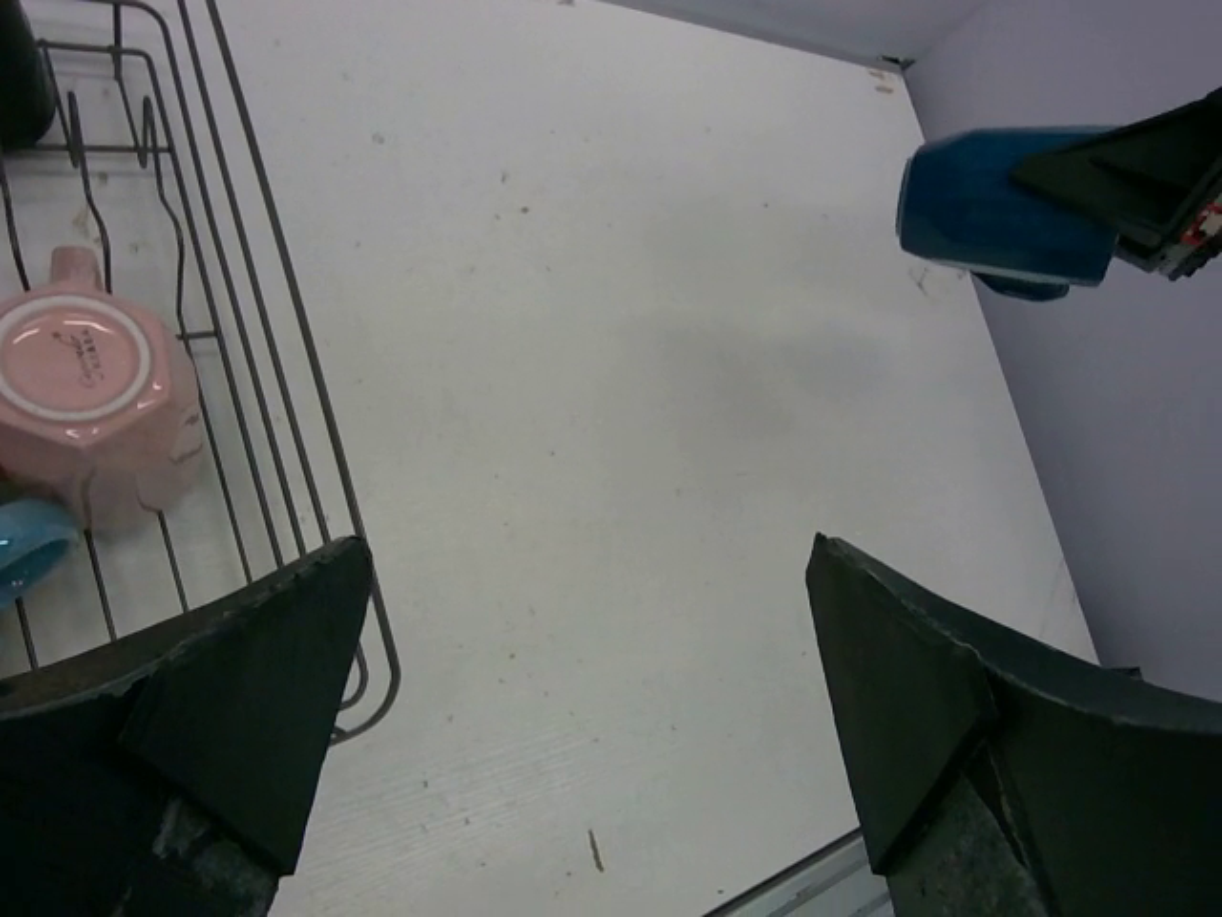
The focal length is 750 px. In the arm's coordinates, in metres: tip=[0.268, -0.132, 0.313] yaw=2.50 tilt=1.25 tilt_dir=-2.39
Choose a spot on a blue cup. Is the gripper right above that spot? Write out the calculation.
Blue cup: at (41, 533)
Spot straight below the gripper: (325, 684)
Error right in the picture ≈ -0.121 m
Error up in the picture ≈ 0.040 m
Picture right, in the arm's axes = (cos(yaw), sin(yaw)) = (cos(2.50), sin(2.50)) = (-0.801, 0.598)
Picture up, in the arm's axes = (-sin(yaw), cos(yaw)) = (-0.598, -0.801)
Move = error right * picture right + error up * picture up = -0.121 * (-0.801, 0.598) + 0.040 * (-0.598, -0.801) = (0.073, -0.104) m
Goal = tip + move = (0.268, -0.132) + (0.073, -0.104) = (0.341, -0.236) m
Length of the move = sqrt(0.073^2 + (-0.104)^2) = 0.127 m
Lined up (within 0.02 m)? 0.127 >= 0.02, so no
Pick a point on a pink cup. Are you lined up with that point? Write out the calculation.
Pink cup: at (100, 390)
Spot straight below the gripper: (325, 684)
Error right in the picture ≈ -0.111 m
Error up in the picture ≈ 0.087 m
Picture right, in the arm's axes = (cos(yaw), sin(yaw)) = (cos(2.50), sin(2.50)) = (-0.801, 0.598)
Picture up, in the arm's axes = (-sin(yaw), cos(yaw)) = (-0.598, -0.801)
Move = error right * picture right + error up * picture up = -0.111 * (-0.801, 0.598) + 0.087 * (-0.598, -0.801) = (0.037, -0.136) m
Goal = tip + move = (0.268, -0.132) + (0.037, -0.136) = (0.305, -0.268) m
Length of the move = sqrt(0.037^2 + (-0.136)^2) = 0.141 m
Lined up (within 0.02 m)? 0.141 >= 0.02, so no
